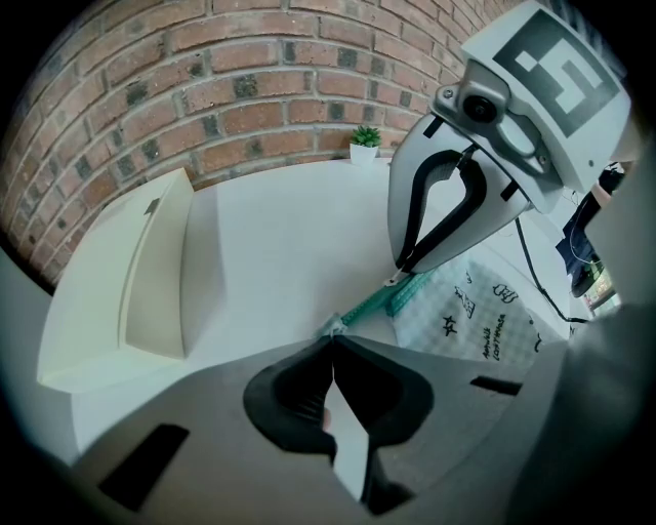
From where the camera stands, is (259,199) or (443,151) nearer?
(443,151)

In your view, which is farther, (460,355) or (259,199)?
(259,199)

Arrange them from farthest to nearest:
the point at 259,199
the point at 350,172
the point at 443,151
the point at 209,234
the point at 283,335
the point at 350,172 → the point at 259,199 → the point at 209,234 → the point at 283,335 → the point at 443,151

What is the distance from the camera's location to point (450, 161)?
75 millimetres

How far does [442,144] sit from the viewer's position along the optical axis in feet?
0.236

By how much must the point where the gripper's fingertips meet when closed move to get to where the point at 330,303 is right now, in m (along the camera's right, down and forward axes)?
(-0.007, -0.018, 0.019)

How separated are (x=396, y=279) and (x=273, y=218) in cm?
16.3

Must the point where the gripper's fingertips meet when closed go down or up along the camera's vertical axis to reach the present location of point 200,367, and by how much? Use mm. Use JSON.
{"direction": "down", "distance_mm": 31}

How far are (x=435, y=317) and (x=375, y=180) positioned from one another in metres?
0.265

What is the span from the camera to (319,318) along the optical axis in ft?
0.395

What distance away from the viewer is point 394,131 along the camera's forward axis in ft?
1.103

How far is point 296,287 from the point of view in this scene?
0.447ft

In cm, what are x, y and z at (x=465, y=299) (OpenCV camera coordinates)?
(11.9, 3.4, 10.8)

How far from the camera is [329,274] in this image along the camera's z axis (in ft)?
0.479

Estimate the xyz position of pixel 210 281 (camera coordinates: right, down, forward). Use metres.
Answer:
(-0.120, 0.021, 0.134)

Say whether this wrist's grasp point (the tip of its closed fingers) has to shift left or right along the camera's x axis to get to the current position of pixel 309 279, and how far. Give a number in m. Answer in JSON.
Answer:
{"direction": "left", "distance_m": 0.027}

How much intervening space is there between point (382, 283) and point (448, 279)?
62 mm

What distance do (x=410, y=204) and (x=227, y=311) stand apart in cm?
17.0

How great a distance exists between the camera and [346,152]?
340mm

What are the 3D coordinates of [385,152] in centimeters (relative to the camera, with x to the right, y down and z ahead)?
(16.3, -31.4, 38.0)

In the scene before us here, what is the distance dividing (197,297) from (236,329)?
57 mm

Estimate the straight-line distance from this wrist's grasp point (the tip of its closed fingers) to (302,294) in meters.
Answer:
0.045

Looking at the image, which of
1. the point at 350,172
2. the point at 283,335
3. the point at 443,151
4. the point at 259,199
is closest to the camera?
the point at 443,151

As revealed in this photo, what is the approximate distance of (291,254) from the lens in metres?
0.159

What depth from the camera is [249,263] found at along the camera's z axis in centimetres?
15.0

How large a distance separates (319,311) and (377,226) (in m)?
0.131
